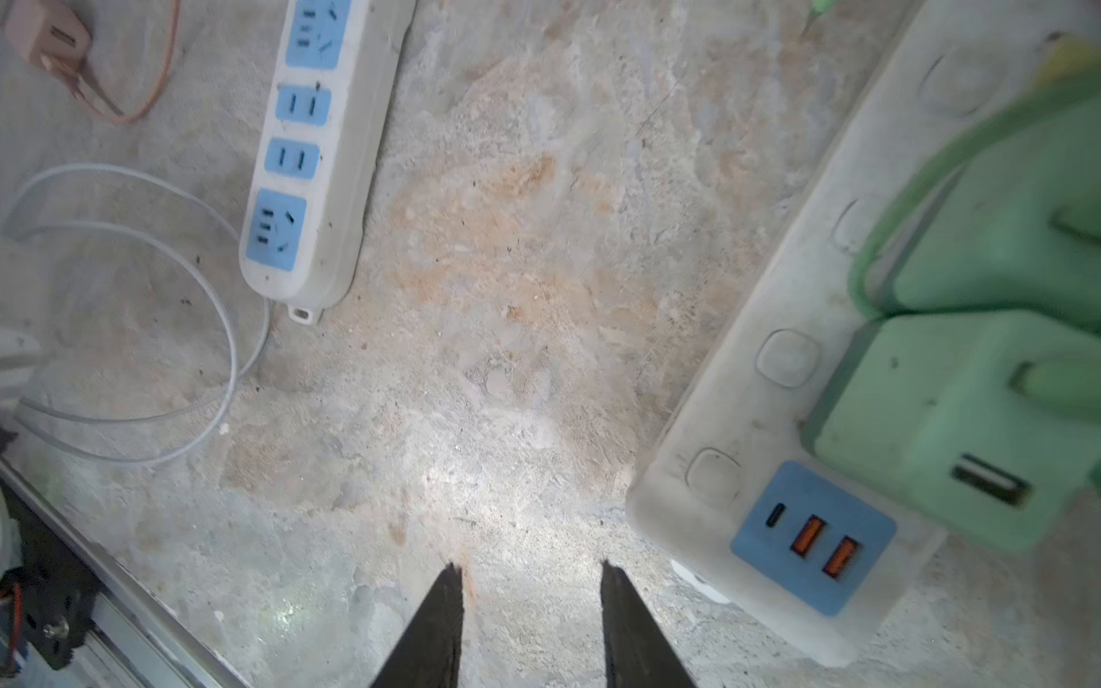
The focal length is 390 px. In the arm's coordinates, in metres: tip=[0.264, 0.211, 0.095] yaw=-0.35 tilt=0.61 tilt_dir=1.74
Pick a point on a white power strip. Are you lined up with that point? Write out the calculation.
White power strip: pixel (342, 36)
Going straight down, the gripper lands at: (586, 500)
Error right in the image ~ -0.106 m
Error up in the image ~ 0.200 m
Image right, in the arm's axes = (cos(yaw), sin(yaw)) = (cos(-0.35), sin(-0.35)) = (0.939, -0.343)
Image up, in the arm's axes = (-sin(yaw), cos(yaw)) = (0.343, 0.939)
Move = error right * image right + error up * image up = -0.106 * (0.939, -0.343) + 0.200 * (0.343, 0.939) = (-0.031, 0.224) m
Goal = tip + move = (0.264, 0.211) + (-0.031, 0.224) = (0.233, 0.435) m
Distance to move = sqrt((-0.031)**2 + 0.224**2) = 0.226 m
Lined up (within 0.02 m)? 0.226 >= 0.02, so no
